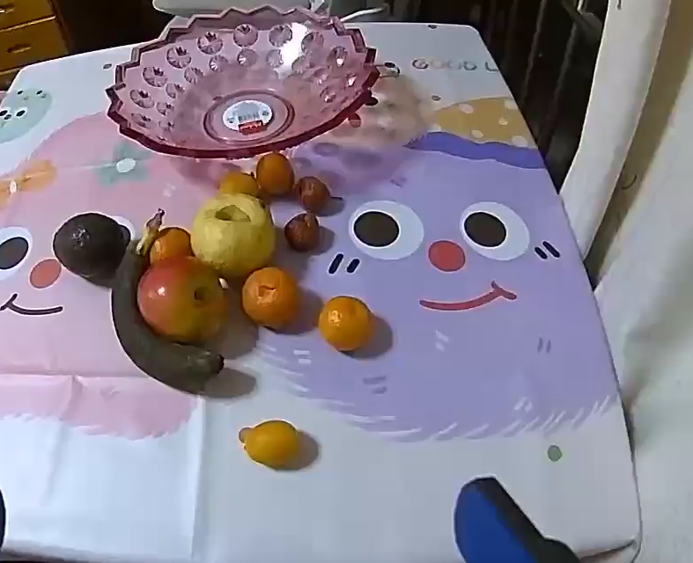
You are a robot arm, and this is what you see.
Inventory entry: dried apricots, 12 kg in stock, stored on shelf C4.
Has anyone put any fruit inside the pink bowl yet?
No, it's empty.
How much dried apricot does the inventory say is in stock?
The inventory lists 12 kg of dried apricots in stock.
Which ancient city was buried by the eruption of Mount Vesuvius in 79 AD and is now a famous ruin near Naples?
Pompeii
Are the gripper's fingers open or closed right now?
Open, spread wide apart.
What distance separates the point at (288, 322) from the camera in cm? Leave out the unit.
42.8
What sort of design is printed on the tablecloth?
It has fuzzy cartoon characters with big eyes, red noses and smiles.
